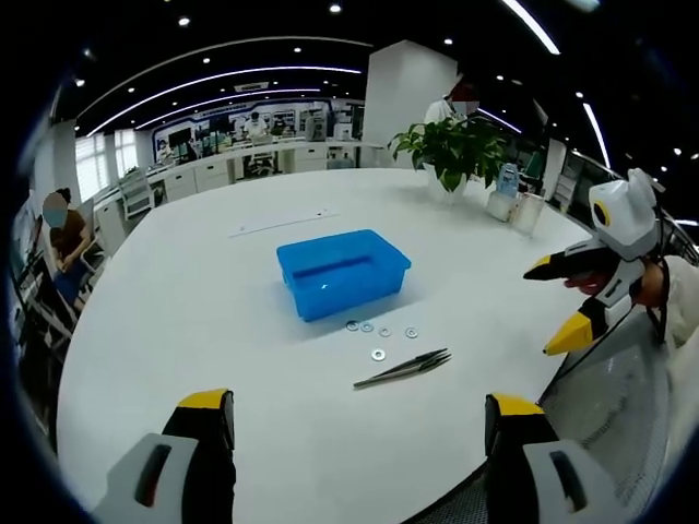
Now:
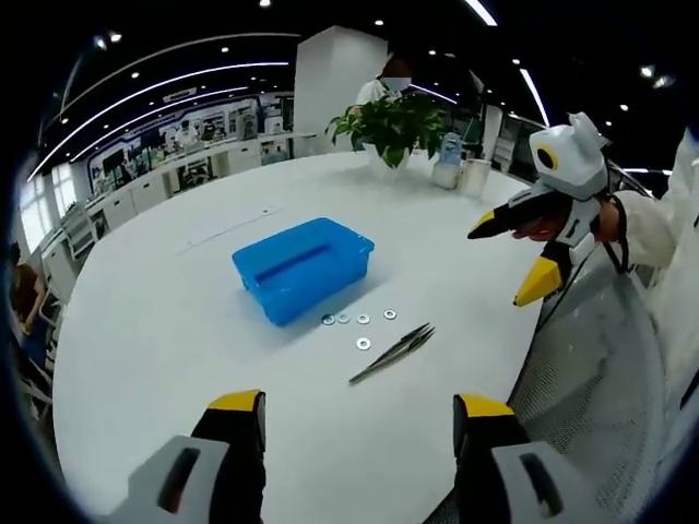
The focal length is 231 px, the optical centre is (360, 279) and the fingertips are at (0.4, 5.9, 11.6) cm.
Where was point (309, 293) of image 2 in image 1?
[341, 297]
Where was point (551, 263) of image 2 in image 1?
[585, 319]
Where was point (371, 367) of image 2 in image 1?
[378, 377]
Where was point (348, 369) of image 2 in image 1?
[357, 375]
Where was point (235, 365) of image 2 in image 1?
[256, 348]
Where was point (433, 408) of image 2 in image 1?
[435, 425]
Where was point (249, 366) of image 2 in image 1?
[268, 354]
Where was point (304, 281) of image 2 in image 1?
[337, 285]
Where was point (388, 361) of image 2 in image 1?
[396, 376]
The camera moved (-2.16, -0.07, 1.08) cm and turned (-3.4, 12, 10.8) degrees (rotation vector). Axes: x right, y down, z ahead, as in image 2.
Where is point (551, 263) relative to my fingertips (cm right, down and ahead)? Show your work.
In image 1: (585, 319)
Lens distortion: too large to triangulate
Estimated depth ≈ 14.2 cm
Right of the camera ≈ 15.6 cm
Down from the camera ≈ -1.3 cm
Offset = (right, down, depth) − fingertips = (15.6, -1.3, 14.2) − (0.4, 5.9, 11.6) = (15.2, -7.2, 2.6) cm
Between the fingers? no
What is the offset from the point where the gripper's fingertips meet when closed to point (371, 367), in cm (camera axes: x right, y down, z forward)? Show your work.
In image 1: (378, 377)
Lens distortion: too large to triangulate
Estimated depth ≈ 22.9 cm
Right of the camera ≈ 1.2 cm
Down from the camera ≈ 9.2 cm
Offset = (right, down, depth) − fingertips = (1.2, 9.2, 22.9) − (0.4, 5.9, 11.6) = (0.8, 3.3, 11.3) cm
Between the fingers? no
